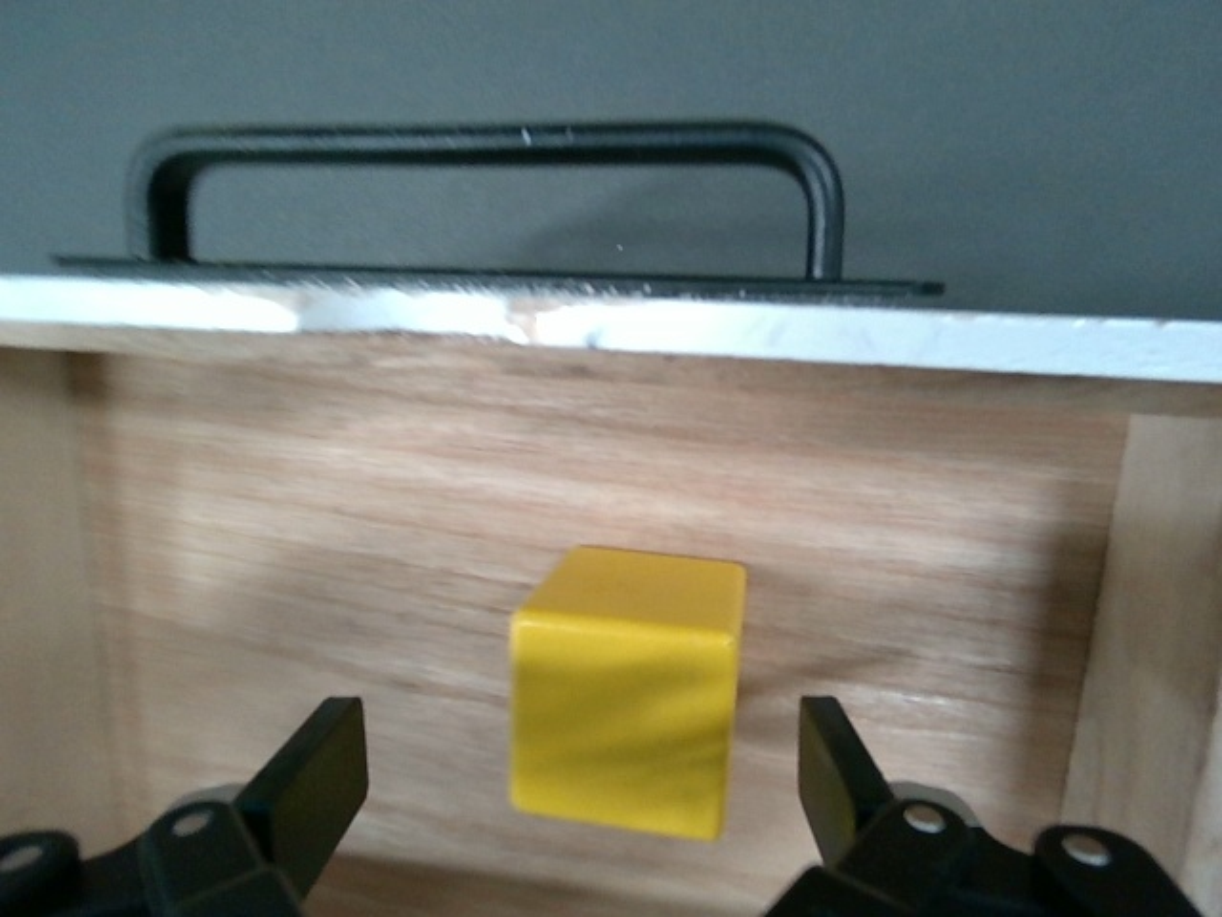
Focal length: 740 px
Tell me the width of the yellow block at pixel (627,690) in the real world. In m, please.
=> Roughly 0.047 m.
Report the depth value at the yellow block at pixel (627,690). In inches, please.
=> Estimated at 5.9 in.
